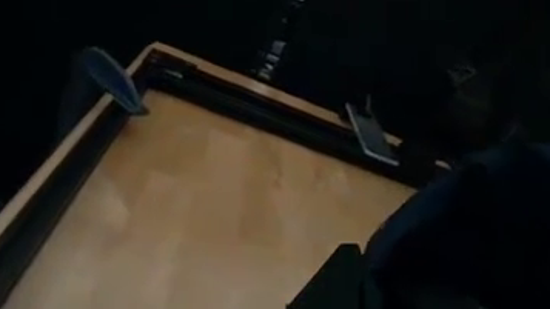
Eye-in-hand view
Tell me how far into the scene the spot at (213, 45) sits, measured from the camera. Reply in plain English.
Along the camera's viewing axis, the spot at (213, 45) is 1340 mm out.
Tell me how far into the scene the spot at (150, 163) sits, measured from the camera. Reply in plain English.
Along the camera's viewing axis, the spot at (150, 163) is 470 mm out.
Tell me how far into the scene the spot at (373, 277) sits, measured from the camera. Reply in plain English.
Along the camera's viewing axis, the spot at (373, 277) is 86 mm out.
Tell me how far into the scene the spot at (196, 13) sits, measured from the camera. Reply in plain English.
Along the camera's viewing axis, the spot at (196, 13) is 1300 mm out.
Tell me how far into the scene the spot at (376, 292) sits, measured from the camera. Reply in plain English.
Along the camera's viewing axis, the spot at (376, 292) is 86 mm out.
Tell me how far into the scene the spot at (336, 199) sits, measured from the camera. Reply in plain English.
Along the camera's viewing axis, the spot at (336, 199) is 559 mm out.
